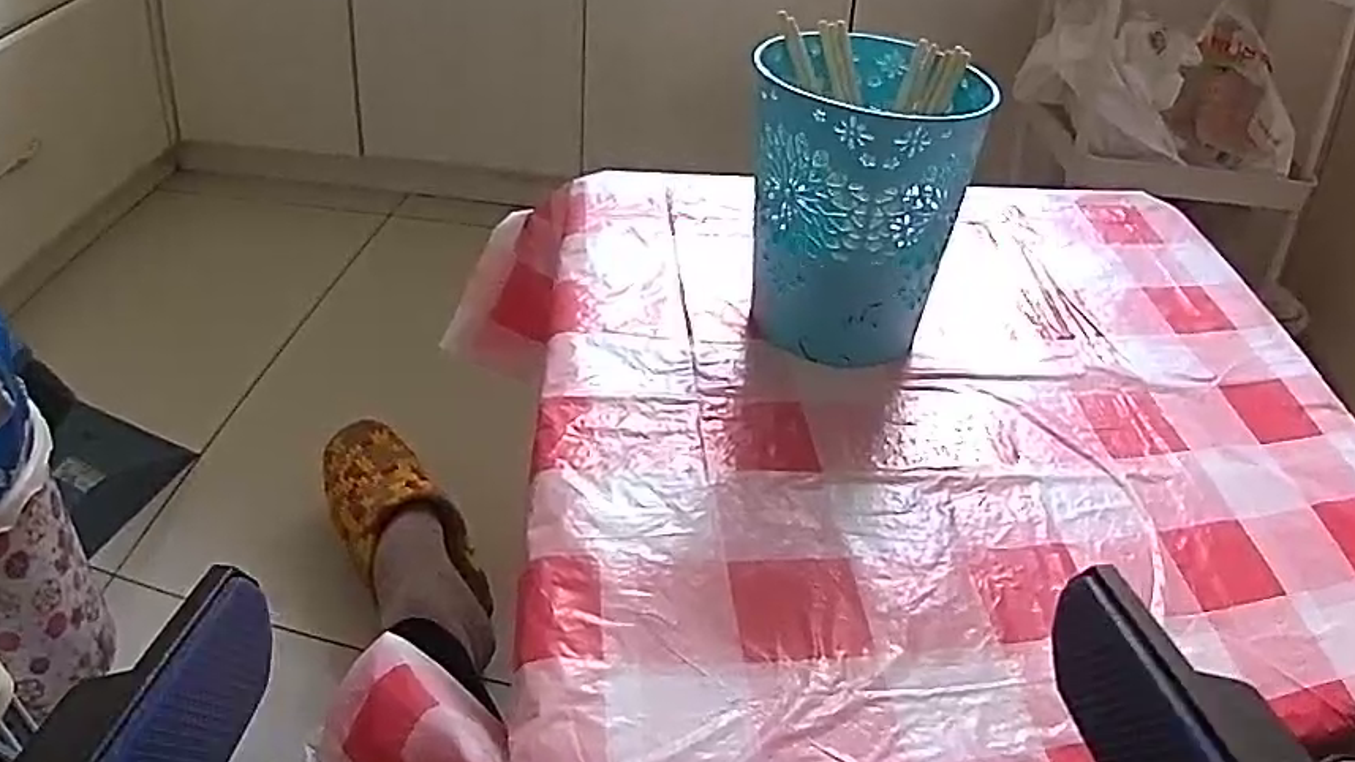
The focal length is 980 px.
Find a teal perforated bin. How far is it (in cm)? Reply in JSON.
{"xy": [851, 192], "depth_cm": 48.1}
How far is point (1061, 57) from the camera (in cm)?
102.9
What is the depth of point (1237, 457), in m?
0.483
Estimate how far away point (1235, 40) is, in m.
1.085
